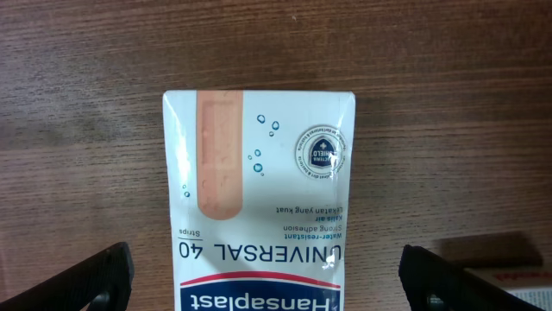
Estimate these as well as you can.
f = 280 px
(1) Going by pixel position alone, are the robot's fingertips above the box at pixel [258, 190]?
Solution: No.
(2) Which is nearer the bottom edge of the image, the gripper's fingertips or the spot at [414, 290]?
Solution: The spot at [414, 290] is nearer the bottom of the image than the gripper's fingertips.
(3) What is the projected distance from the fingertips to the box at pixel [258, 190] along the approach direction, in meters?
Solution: It's 0.029 meters.
